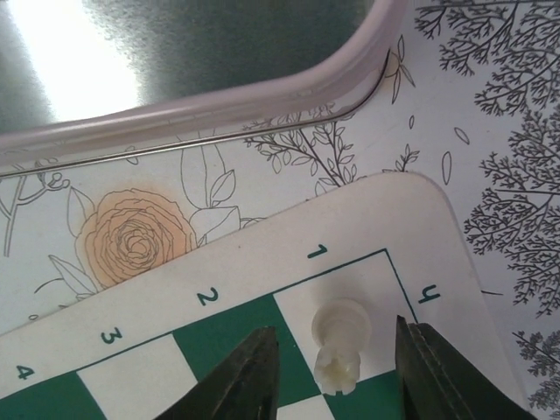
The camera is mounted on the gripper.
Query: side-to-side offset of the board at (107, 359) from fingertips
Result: That's 79 mm to the left.
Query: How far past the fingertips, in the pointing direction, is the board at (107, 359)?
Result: It's 18 mm.
